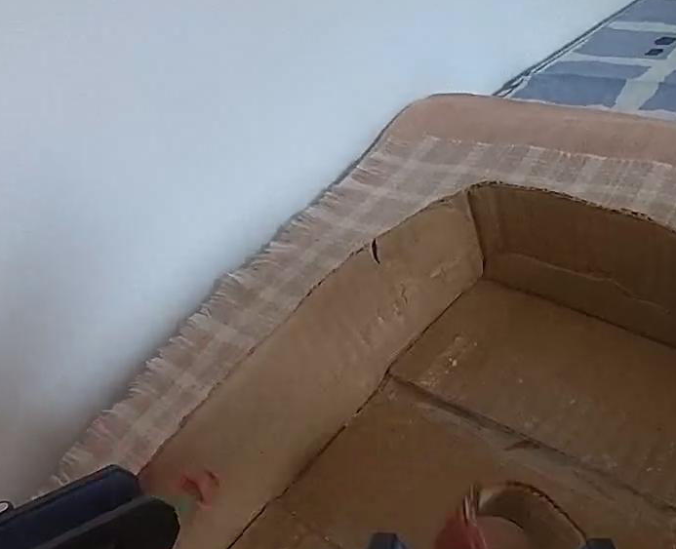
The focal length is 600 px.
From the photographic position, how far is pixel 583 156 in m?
0.403

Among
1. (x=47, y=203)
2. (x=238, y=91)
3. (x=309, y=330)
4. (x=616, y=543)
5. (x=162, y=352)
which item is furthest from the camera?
(x=238, y=91)

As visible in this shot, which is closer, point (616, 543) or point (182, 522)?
point (616, 543)

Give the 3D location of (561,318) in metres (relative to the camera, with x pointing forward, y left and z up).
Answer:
(0.279, -0.109, -0.020)

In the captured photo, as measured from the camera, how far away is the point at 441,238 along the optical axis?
299 millimetres

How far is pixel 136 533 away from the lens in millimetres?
154

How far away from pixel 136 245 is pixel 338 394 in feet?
0.662

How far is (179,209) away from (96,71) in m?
0.117

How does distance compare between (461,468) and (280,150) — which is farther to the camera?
(280,150)

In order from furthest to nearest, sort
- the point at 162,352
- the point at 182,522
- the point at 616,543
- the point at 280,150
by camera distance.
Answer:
1. the point at 280,150
2. the point at 162,352
3. the point at 182,522
4. the point at 616,543

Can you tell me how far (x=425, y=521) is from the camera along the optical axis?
0.222 metres

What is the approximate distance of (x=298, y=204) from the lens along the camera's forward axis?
1.594ft

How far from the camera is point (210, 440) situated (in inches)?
9.40

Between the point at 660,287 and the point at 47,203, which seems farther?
the point at 47,203

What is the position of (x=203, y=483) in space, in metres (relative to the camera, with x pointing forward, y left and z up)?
(0.237, 0.059, -0.084)

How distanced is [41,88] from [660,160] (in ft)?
1.337

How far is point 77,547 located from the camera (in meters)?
0.140

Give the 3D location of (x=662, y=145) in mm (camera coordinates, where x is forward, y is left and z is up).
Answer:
(381, -225, 102)

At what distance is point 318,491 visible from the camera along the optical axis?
0.255 m

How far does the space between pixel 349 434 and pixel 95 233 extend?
22.2 centimetres

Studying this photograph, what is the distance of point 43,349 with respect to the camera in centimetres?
36.2

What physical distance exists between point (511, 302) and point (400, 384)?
7.2 cm

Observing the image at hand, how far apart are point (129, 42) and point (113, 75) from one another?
0.024 meters
